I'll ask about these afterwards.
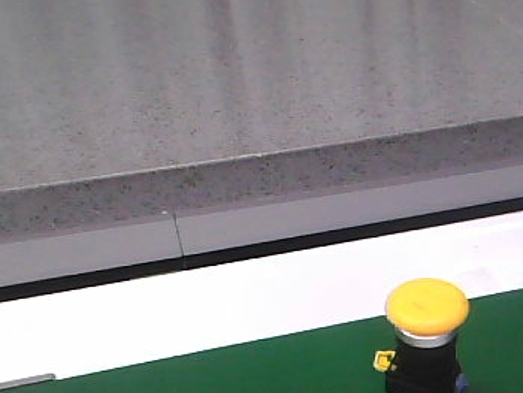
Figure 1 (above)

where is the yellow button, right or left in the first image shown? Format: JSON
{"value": "right"}
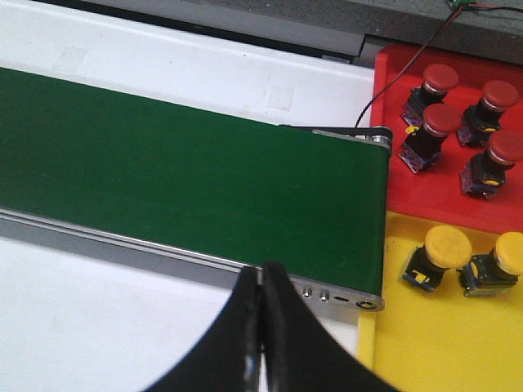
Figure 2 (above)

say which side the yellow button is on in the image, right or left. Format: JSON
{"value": "right"}
